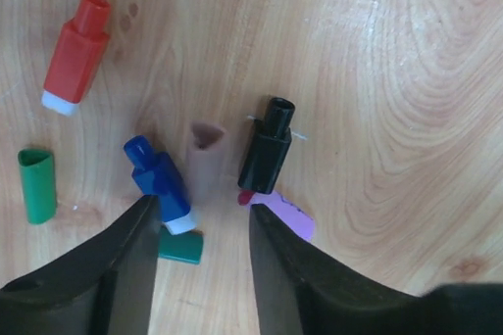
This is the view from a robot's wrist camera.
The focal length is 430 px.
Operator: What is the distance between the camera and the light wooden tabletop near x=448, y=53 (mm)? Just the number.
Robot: 130
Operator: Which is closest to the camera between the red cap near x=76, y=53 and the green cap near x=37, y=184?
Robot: red cap
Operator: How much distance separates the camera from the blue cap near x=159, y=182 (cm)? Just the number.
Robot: 15
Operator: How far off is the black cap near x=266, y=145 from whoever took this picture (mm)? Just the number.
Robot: 141
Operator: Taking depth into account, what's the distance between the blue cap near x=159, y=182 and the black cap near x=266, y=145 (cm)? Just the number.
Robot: 4
